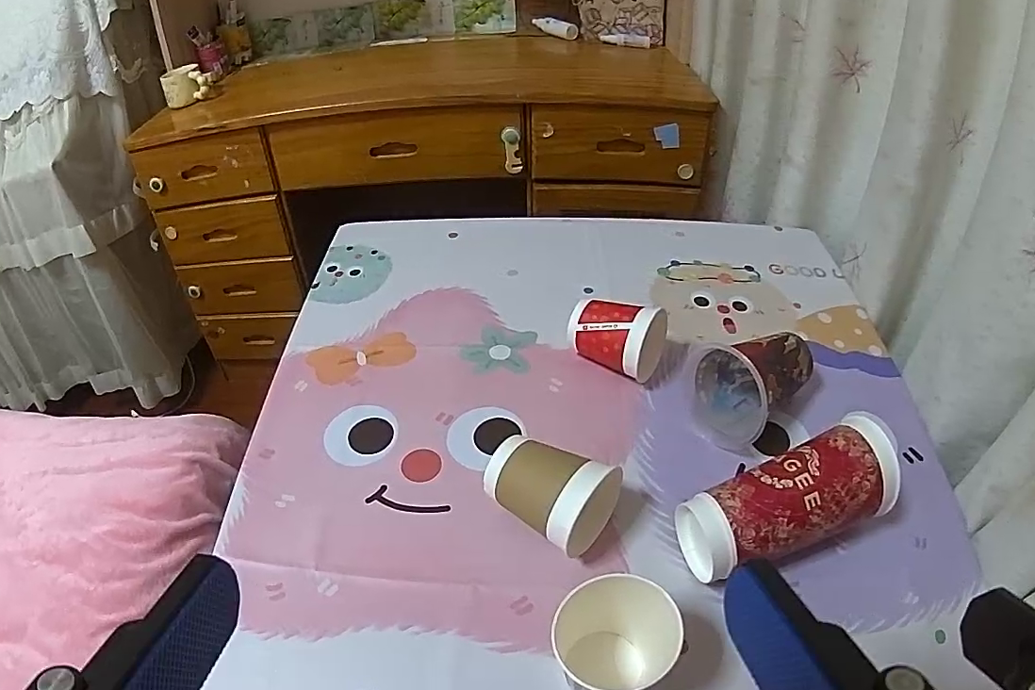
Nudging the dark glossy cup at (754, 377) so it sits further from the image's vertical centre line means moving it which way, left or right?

right

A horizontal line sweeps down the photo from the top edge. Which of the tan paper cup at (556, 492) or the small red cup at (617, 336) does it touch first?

the small red cup

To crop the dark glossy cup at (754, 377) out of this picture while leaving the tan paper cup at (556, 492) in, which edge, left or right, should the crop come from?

right

